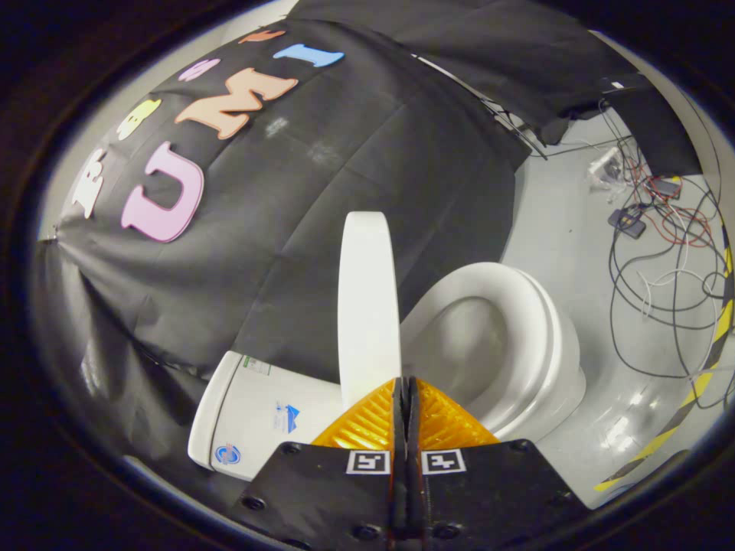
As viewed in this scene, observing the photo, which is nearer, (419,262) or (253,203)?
(253,203)

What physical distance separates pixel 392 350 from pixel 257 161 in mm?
691

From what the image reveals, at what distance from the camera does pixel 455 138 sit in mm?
710

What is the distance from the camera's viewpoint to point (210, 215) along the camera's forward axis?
0.58 metres

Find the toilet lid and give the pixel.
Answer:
(368, 298)

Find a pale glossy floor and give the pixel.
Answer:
(573,230)

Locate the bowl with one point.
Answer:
(475, 343)

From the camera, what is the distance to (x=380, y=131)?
2.123 ft

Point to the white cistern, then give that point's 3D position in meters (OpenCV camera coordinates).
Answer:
(257,413), at (-0.195, 0.253, 0.326)

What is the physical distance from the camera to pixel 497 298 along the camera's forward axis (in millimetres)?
268

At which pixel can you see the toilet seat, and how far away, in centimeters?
(533, 321), 20.1 centimeters

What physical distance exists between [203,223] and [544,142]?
4.685 feet

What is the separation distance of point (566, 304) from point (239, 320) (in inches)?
35.03

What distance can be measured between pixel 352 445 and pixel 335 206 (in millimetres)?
650

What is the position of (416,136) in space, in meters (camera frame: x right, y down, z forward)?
(0.132, -0.510, 0.675)

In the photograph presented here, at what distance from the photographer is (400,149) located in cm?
66.9

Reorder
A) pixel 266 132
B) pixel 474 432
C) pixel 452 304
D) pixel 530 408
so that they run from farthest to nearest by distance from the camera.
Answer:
pixel 266 132
pixel 452 304
pixel 530 408
pixel 474 432

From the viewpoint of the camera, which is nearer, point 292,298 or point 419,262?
point 292,298

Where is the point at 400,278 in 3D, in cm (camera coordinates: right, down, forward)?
(9.4, 1.1, 72.4)

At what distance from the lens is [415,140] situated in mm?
676

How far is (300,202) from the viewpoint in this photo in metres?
0.63

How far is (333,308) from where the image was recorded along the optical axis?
2.266 feet
